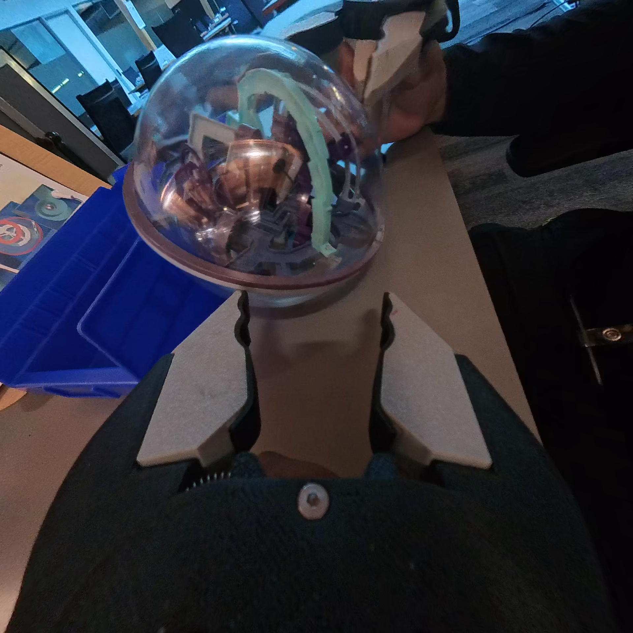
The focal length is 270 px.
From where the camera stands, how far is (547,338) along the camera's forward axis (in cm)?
27.0

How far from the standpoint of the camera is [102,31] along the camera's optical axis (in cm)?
473.9

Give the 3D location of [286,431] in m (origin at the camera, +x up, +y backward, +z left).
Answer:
(-0.075, -0.173, 0.019)

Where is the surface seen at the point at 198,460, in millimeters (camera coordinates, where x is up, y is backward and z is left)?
(-33, -61, 27)

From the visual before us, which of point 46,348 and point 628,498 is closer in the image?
point 628,498

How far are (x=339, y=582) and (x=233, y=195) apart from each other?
0.454 feet

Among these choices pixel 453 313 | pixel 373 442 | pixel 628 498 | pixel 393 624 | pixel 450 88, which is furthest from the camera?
pixel 450 88

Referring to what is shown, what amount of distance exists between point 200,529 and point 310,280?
0.357 feet

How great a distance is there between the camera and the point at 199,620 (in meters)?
0.04

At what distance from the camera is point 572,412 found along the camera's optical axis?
0.779 feet

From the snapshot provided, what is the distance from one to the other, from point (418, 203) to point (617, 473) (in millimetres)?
266

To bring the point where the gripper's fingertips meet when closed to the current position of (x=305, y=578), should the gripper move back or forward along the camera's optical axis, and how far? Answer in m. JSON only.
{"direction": "back", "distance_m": 0.111}

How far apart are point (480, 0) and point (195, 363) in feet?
13.50

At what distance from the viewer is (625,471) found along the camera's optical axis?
203 mm

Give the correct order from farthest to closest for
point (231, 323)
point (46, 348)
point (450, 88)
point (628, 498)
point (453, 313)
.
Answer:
point (46, 348) > point (450, 88) > point (628, 498) > point (453, 313) > point (231, 323)

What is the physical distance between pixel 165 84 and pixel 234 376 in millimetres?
146

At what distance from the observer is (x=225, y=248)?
12.9 centimetres

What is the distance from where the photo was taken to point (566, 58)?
0.813 ft

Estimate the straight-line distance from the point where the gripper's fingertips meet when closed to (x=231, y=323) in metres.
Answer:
0.06

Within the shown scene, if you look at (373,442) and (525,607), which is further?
(373,442)

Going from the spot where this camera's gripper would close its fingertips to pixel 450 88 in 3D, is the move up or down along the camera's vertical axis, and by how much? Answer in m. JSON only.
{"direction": "up", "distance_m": 0.210}

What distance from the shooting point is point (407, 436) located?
0.214ft

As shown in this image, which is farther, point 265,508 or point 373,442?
point 373,442

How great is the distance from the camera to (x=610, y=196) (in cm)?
96.9

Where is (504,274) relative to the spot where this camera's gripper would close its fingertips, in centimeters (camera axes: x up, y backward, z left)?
(3.6, -16.7, -22.6)

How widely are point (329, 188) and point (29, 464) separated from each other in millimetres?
384

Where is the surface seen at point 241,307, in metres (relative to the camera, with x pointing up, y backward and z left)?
(0.004, -0.116, 0.033)
